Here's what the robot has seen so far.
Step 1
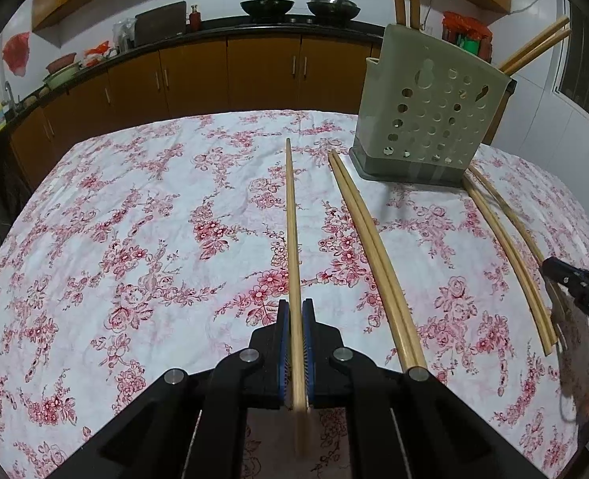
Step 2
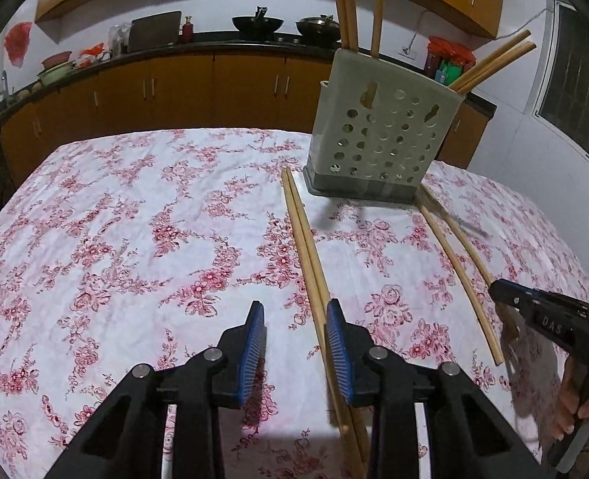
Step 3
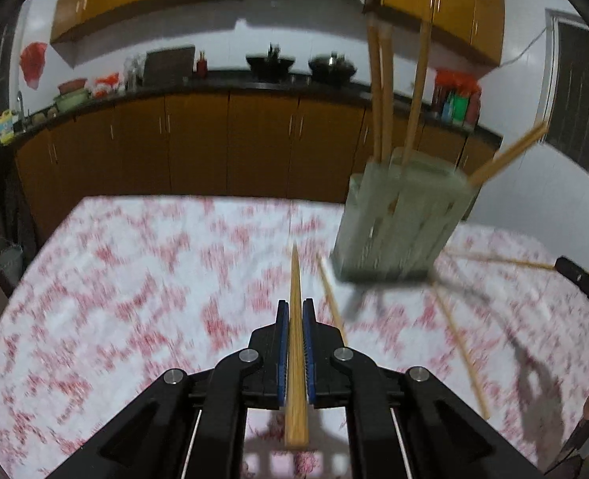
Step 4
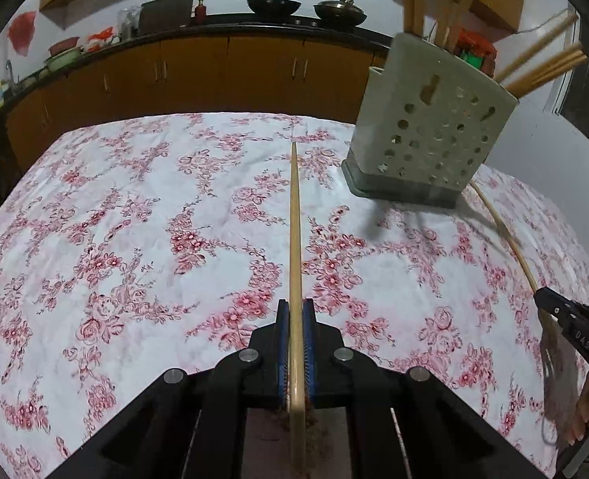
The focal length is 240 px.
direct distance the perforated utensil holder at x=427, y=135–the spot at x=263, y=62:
1.22 m
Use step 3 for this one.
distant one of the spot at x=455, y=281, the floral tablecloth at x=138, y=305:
The spot at x=455, y=281
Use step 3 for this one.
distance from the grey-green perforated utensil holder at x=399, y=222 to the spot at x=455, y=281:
0.17 m
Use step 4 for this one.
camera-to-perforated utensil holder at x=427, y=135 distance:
0.16 m
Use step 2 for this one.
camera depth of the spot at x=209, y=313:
0.14 m
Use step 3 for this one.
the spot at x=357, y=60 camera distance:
1.45 m
